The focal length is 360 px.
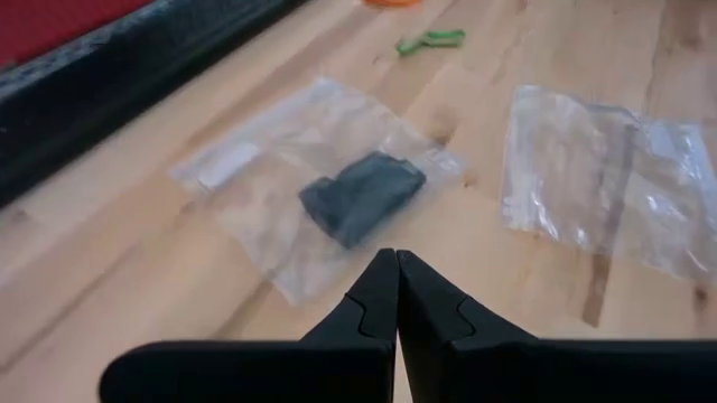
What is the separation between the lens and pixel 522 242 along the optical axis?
23.7cm

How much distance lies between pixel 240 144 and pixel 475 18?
305 mm

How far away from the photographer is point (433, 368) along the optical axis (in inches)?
2.52

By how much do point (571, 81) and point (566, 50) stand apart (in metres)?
0.053

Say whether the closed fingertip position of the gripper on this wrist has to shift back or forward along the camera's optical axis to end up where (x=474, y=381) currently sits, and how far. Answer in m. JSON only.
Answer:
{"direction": "back", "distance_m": 0.063}

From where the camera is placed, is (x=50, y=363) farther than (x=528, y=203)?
No

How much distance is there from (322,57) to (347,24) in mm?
70

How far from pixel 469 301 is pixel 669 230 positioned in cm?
25.8

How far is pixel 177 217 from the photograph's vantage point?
0.791 feet

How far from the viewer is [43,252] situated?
0.223 m

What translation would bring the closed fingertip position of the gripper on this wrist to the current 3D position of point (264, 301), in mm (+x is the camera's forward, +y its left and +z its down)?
(99, 66, 37)

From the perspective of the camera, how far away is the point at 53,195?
24.9 cm

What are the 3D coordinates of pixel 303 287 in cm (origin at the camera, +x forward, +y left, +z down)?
(21.4, 3.4, 4.8)

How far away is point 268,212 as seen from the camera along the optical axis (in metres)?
0.246

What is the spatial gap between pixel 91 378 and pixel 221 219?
0.107 metres

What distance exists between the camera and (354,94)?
1.057 ft

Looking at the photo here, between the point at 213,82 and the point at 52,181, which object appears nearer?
the point at 52,181

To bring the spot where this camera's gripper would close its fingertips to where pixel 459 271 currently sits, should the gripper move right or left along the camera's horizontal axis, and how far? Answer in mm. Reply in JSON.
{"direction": "right", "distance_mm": 50}

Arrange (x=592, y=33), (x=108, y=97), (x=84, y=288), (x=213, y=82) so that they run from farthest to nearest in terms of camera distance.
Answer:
(x=592, y=33), (x=213, y=82), (x=108, y=97), (x=84, y=288)

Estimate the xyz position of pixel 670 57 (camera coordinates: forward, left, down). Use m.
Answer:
(0.370, -0.319, -0.152)

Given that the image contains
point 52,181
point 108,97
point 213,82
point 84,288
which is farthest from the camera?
point 213,82

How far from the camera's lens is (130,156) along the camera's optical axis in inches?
10.73

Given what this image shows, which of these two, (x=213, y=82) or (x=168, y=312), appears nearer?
(x=168, y=312)

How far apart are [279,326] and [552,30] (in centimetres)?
41.4

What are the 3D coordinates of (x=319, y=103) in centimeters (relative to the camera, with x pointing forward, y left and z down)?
(31.4, 3.6, -8.8)

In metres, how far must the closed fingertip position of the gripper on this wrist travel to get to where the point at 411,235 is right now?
0.130

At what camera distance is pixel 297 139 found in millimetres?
288
